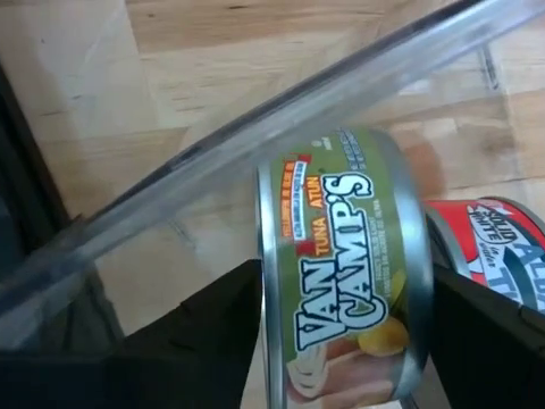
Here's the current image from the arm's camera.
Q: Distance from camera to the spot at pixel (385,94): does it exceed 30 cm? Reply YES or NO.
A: NO
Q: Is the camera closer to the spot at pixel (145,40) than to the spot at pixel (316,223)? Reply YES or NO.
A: NO
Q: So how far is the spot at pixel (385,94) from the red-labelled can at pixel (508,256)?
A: It comes to 7.8 cm.
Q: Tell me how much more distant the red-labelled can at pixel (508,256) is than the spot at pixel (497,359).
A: 3.1 cm, approximately.
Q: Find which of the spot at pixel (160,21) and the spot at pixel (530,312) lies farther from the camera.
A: It would be the spot at pixel (160,21).
